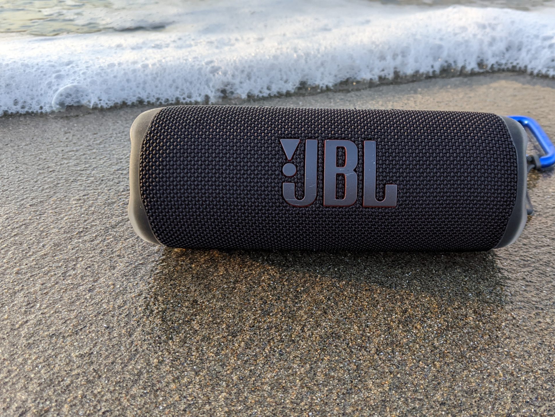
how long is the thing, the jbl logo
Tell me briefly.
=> The longest measurement of the jbl logo is around 5.0 cm.
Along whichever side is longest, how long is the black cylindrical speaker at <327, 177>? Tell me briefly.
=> At full length, the black cylindrical speaker at <327, 177> measures close to 17.1 cm.
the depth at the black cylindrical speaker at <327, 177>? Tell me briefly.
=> Along the camera's viewing axis, the black cylindrical speaker at <327, 177> is 26.6 cm out.
